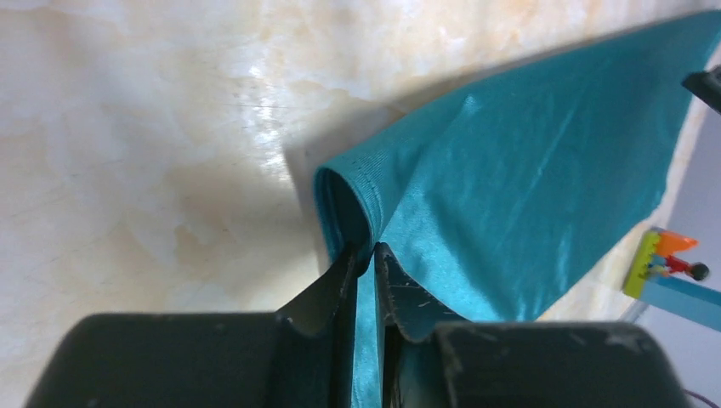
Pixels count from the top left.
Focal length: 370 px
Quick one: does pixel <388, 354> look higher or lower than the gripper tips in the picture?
lower
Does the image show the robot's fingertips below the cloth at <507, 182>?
yes
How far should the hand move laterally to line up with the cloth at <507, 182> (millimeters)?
right by 88 mm
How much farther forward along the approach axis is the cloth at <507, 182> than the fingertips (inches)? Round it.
~3 in
